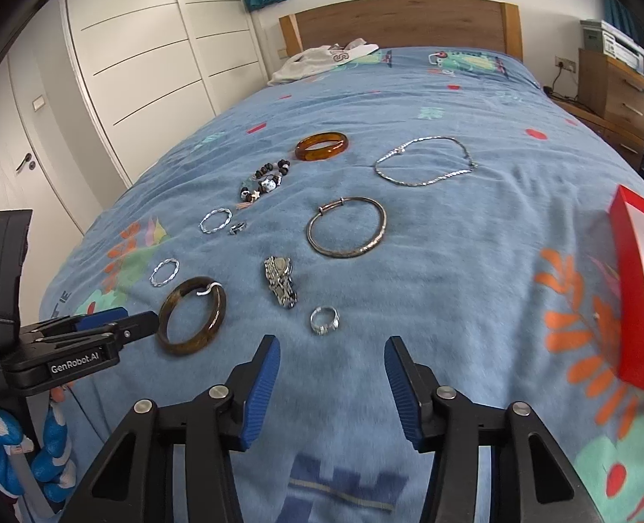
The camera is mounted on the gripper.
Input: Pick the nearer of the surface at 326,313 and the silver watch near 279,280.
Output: Going with the surface at 326,313.
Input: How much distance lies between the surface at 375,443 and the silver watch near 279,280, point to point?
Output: Best guess: 13.5 cm.
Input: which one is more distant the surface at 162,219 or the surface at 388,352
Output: My answer is the surface at 162,219.
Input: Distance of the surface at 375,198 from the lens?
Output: It's about 23.7 cm away.
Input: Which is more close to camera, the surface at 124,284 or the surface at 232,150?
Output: It looks like the surface at 124,284 is nearer.
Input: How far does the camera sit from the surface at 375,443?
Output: I'd estimate 10.9 cm.
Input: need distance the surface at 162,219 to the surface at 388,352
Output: Roughly 36.8 cm in a straight line.
